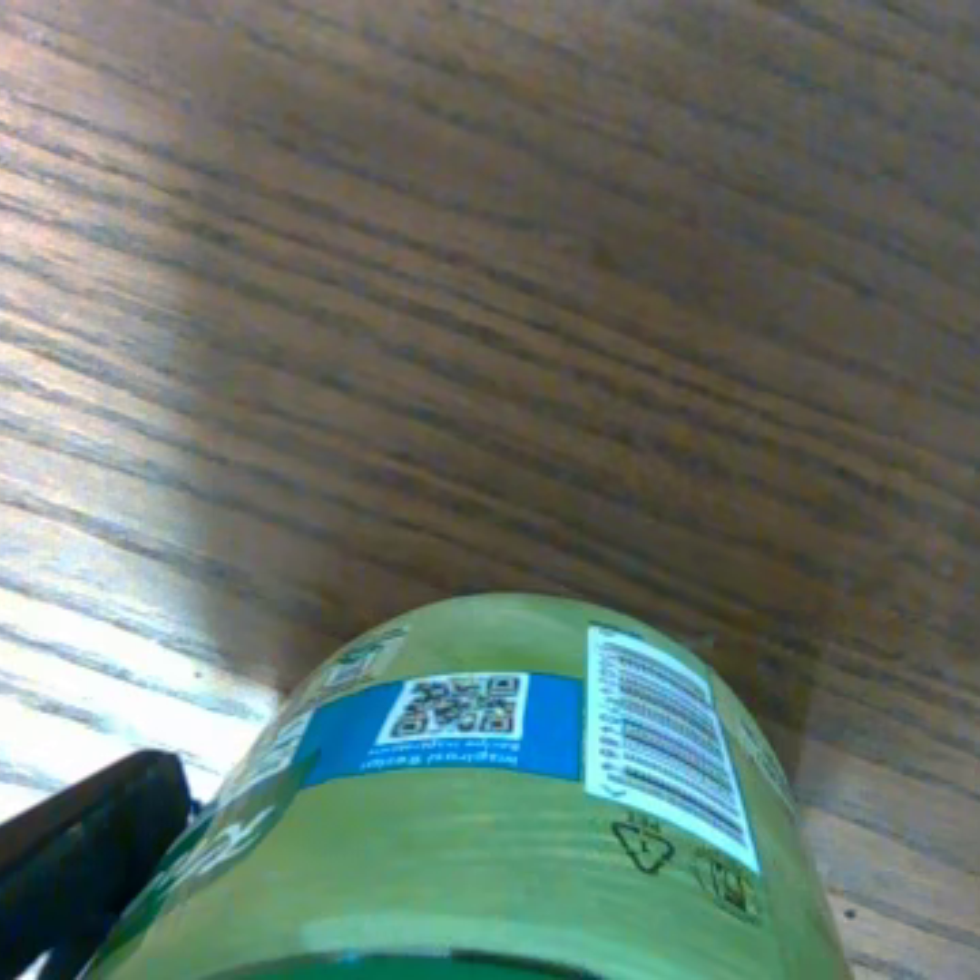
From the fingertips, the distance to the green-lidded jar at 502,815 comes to 0.033 meters.
